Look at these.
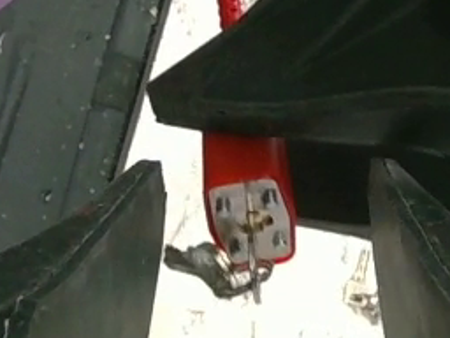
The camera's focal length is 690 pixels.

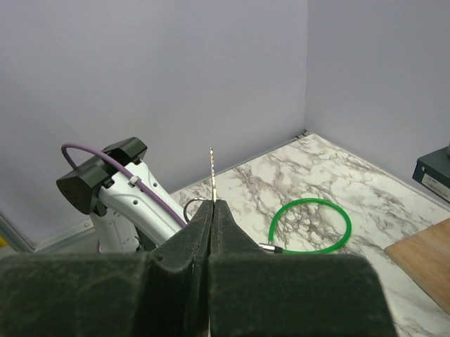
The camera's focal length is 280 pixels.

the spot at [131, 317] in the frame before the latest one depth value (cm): 11.4
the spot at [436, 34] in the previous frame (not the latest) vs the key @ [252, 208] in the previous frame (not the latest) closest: spot at [436, 34] in the previous frame (not the latest)
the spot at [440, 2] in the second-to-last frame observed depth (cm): 13.7
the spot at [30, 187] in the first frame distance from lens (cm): 41.0
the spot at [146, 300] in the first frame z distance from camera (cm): 12.8
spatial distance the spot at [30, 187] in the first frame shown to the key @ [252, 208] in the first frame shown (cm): 27.9
